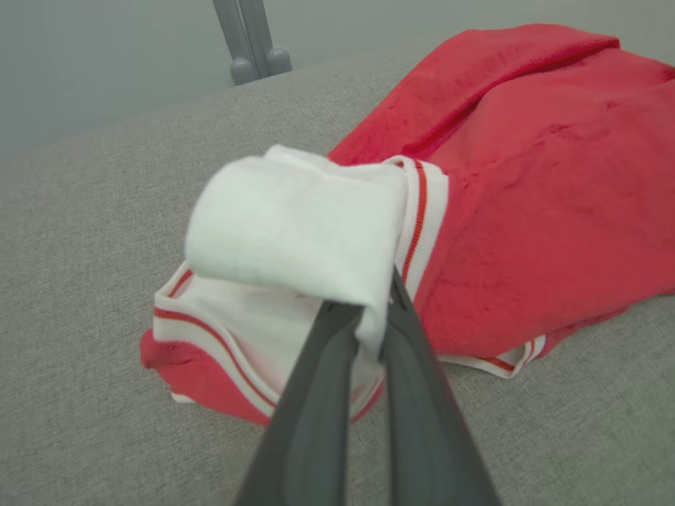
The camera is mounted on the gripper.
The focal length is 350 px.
Operator: depth from camera for pixel (129, 173)
A) 0.256 metres B) 0.547 metres
Robot: A)
Operator: How much distance separates the camera from pixel (207, 464)?
A) 0.155 metres B) 0.042 metres C) 0.022 metres D) 0.080 metres
Robot: A)
Operator: Please tell me the depth of pixel (165, 216) as seen from the camera.
A) 0.143 metres B) 0.089 metres C) 0.228 metres
Robot: C)
Operator: For this image, is pixel (643, 308) less than 0.1 metres away from the camera?
A) Yes B) No
Robot: B)
Operator: Determine the distance from pixel (207, 464) to pixel (136, 306).
A) 0.025 metres B) 0.092 metres C) 0.177 metres D) 0.048 metres
Robot: B)
Operator: Let me know the depth of pixel (31, 331).
A) 0.088 metres B) 0.130 metres C) 0.059 metres D) 0.194 metres
Robot: D)
Operator: Does pixel (136, 306) appear deeper in the image than pixel (107, 147)?
A) No B) Yes
Robot: A)
Operator: distance from pixel (107, 147) to pixel (643, 308)?
A) 2.233 metres B) 0.698 metres C) 1.248 metres D) 0.390 metres
Robot: D)
